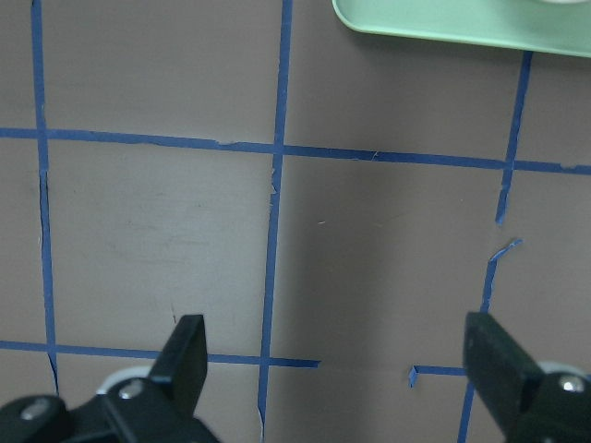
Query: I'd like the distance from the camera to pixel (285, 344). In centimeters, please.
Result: 48.0 centimeters
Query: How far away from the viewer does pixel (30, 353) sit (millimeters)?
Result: 478 millimeters
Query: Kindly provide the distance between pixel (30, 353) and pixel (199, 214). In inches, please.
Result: 9.9 inches
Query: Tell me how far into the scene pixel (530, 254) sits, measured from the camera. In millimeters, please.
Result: 461 millimeters
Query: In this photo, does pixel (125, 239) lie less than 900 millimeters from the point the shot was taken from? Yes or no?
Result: yes
